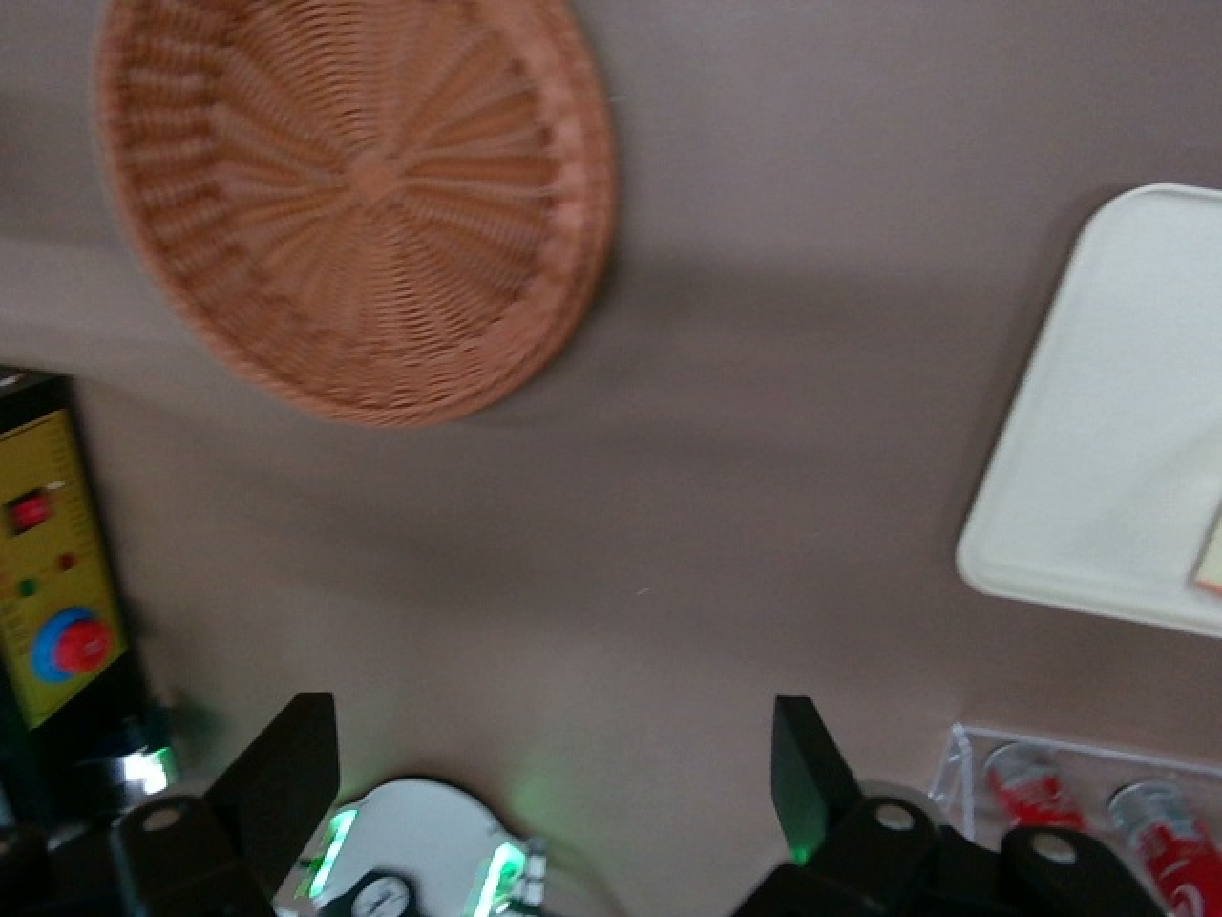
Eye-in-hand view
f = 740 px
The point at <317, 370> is 0.035 meters above the work surface.
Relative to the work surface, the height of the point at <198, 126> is 0.017 meters.
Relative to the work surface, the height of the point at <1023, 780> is 0.032 meters.
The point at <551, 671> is 0.000 meters above the work surface.
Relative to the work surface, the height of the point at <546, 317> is 0.042 meters.
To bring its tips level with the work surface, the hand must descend 0.337 meters.
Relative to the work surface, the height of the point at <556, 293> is 0.036 meters.
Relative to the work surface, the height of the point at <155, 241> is 0.051 meters.
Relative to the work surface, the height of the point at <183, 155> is 0.025 meters.
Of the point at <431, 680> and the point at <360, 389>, the point at <431, 680> is lower.
